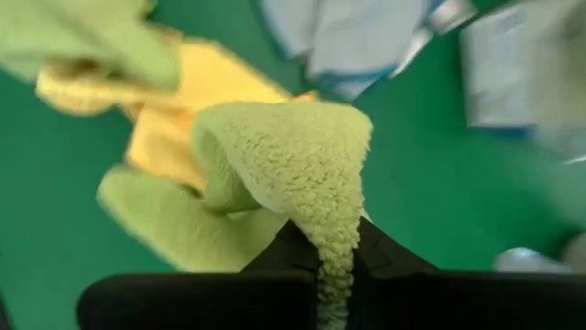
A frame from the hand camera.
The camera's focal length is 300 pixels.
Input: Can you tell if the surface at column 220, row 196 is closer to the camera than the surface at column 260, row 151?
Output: No.
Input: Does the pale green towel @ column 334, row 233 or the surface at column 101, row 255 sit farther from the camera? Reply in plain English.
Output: The surface at column 101, row 255 is the farther one.
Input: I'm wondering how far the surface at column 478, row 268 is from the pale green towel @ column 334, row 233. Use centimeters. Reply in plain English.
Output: 40.1 cm or so.
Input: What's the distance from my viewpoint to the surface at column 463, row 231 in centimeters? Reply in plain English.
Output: Its depth is about 36.6 cm.
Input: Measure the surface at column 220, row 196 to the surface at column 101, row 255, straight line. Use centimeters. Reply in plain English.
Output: ~21.0 cm
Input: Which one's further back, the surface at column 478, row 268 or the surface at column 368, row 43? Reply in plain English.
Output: That would be the surface at column 478, row 268.
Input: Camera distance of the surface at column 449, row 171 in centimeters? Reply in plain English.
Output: About 34.5 cm.
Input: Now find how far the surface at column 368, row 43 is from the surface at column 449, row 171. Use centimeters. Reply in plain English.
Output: Approximately 18.0 cm.
